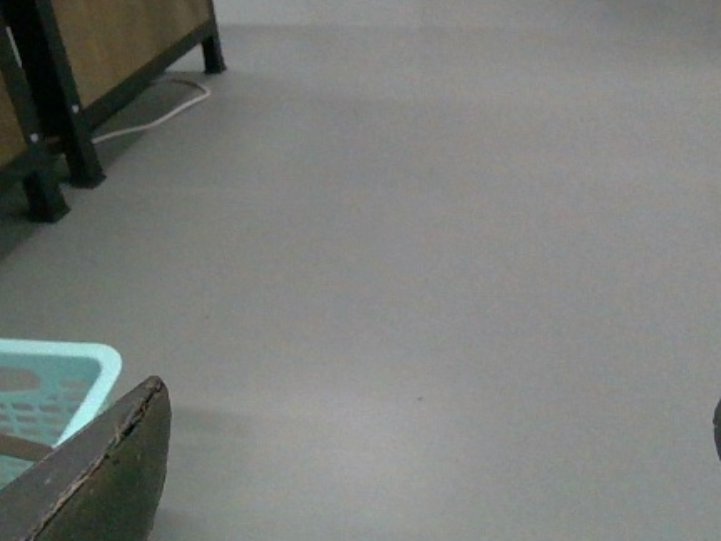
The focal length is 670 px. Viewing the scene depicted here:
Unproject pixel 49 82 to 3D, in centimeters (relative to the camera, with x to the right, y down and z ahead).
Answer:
(-54.8, -33.2, 118.2)

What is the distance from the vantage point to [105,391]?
56.8 cm

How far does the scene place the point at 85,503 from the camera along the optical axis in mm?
77

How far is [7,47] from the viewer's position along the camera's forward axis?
1.071 m

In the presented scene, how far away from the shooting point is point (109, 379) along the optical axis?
1.909 ft

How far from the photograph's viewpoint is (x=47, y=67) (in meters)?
1.168

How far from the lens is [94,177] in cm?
129.9

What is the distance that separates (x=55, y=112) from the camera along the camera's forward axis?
1.215 metres

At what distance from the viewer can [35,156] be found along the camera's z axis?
1.157 m

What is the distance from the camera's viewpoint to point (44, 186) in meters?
1.181
